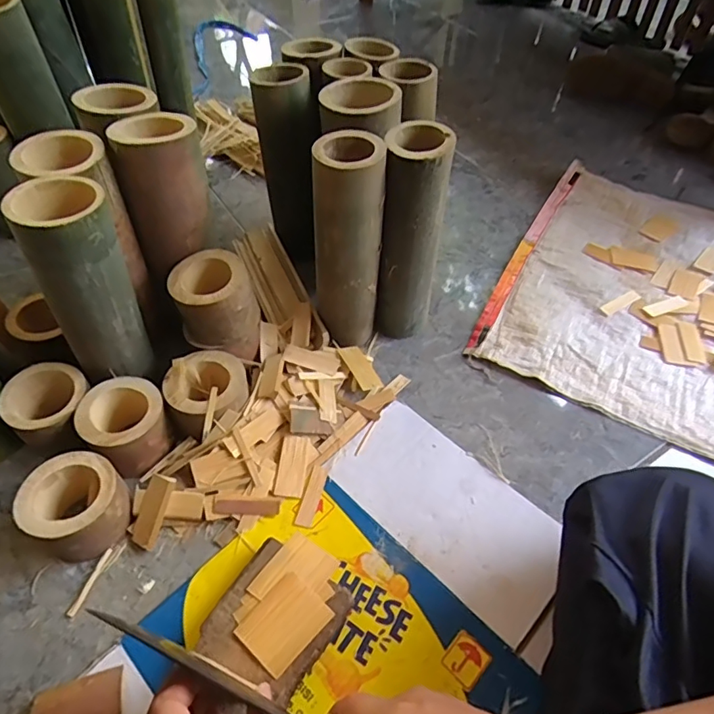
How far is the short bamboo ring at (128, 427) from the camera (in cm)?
57.7
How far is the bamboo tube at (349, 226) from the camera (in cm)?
63.5
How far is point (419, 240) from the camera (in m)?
0.624
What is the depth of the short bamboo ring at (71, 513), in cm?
52.3
